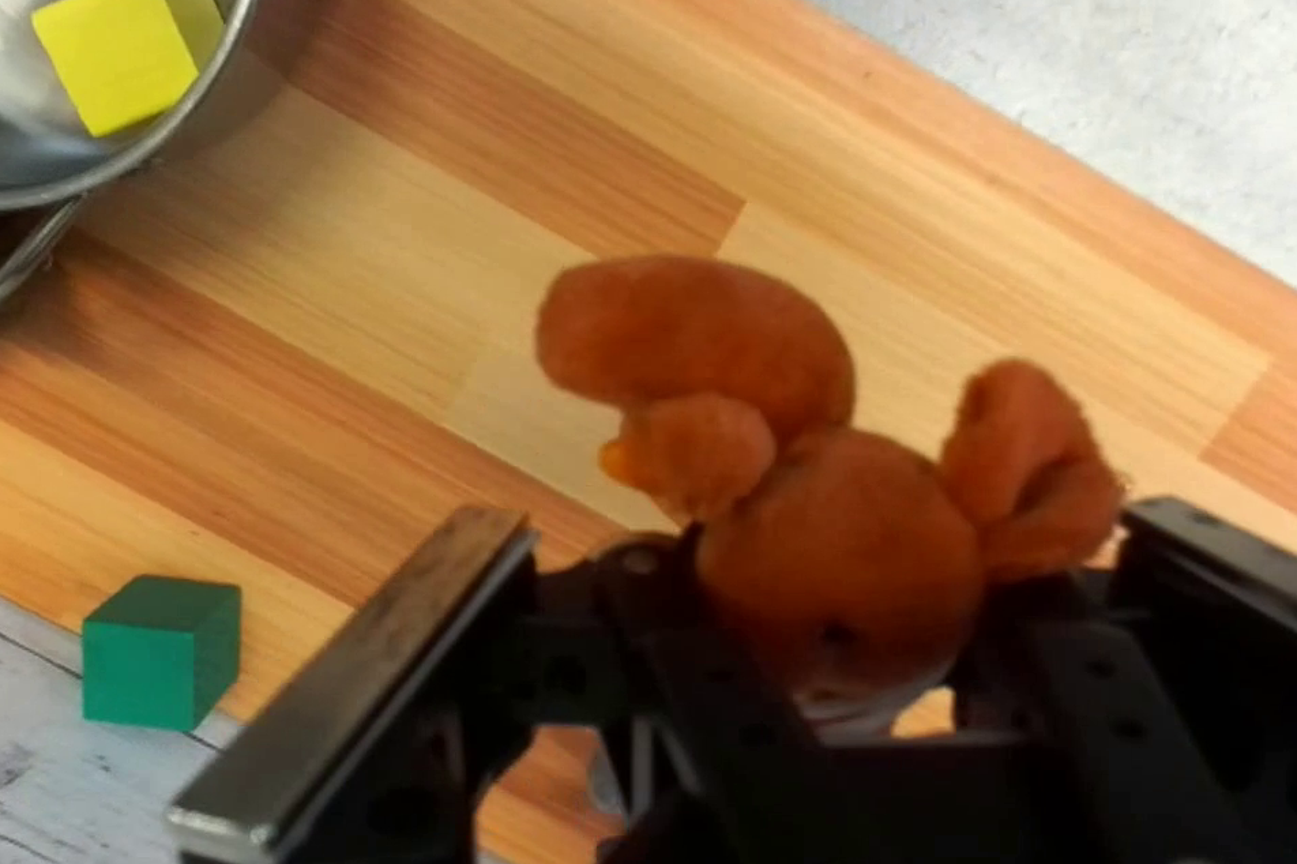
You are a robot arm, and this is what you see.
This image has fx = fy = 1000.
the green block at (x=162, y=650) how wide 42 mm
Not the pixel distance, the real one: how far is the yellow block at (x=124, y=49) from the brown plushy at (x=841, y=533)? 202 mm
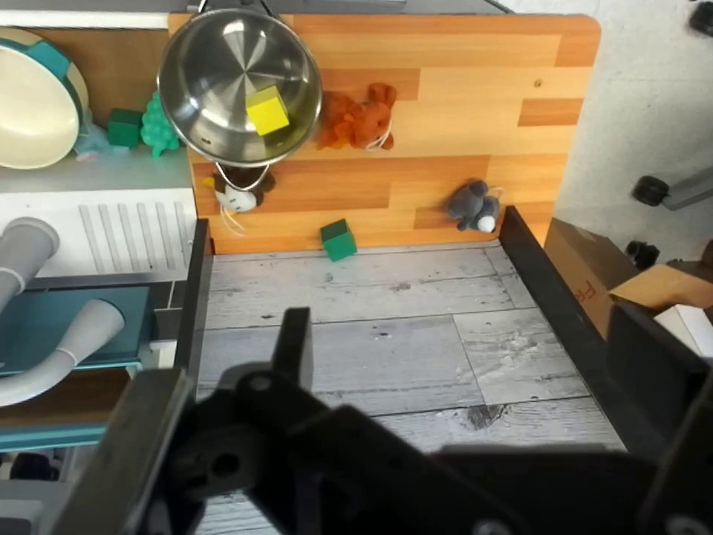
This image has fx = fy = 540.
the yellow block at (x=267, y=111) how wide 35 mm
